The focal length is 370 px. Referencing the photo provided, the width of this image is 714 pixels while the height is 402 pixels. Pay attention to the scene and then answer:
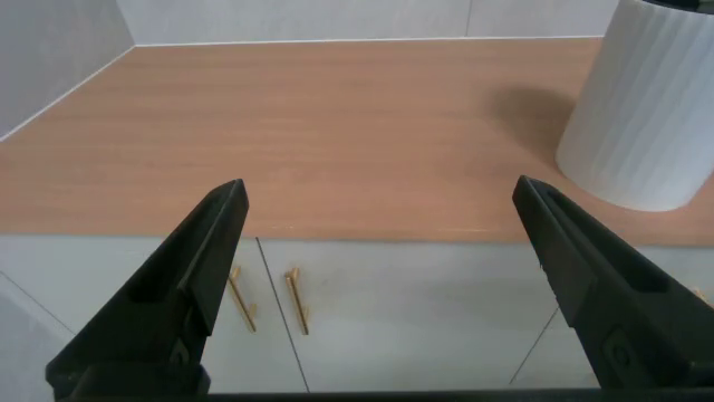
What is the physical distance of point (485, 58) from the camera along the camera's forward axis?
0.761 m

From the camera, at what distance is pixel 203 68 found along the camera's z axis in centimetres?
75.0

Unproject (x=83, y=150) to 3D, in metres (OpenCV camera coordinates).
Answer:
(-0.400, -0.081, 0.528)

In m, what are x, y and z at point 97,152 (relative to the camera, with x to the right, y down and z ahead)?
(-0.373, -0.077, 0.521)

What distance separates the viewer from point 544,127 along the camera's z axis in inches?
21.12

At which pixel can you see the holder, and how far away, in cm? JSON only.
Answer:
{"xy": [647, 112], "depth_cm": 34.2}

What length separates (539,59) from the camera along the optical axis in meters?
0.745

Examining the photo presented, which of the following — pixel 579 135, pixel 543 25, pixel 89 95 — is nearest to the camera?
pixel 579 135

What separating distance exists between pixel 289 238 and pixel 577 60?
70.1 cm

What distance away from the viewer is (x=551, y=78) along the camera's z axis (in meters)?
0.673

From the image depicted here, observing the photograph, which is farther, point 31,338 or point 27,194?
point 31,338

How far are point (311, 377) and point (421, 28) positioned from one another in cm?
79.9

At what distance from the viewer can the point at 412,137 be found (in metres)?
0.524

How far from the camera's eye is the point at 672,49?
1.013 feet

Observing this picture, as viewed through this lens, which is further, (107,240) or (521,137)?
(521,137)

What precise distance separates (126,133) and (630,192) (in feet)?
2.230

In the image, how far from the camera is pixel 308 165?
1.564 feet

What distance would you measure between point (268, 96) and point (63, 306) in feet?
1.520
